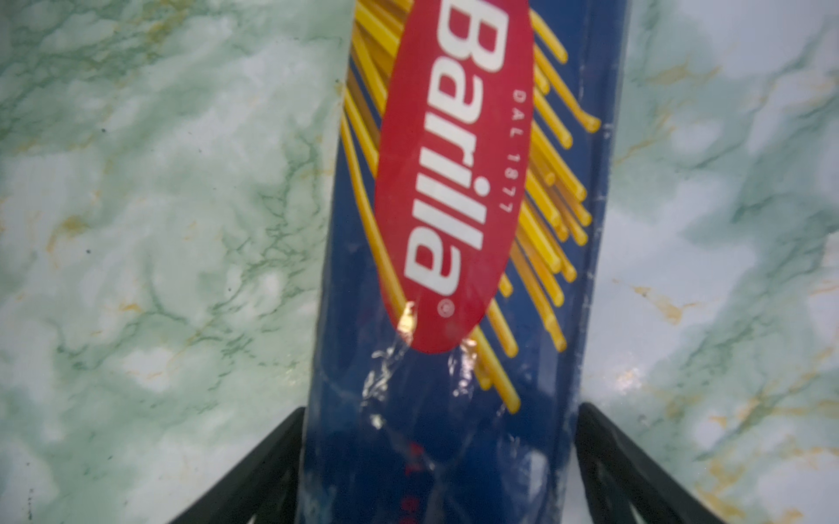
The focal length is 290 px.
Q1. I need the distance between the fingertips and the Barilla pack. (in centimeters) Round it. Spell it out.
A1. nine centimetres

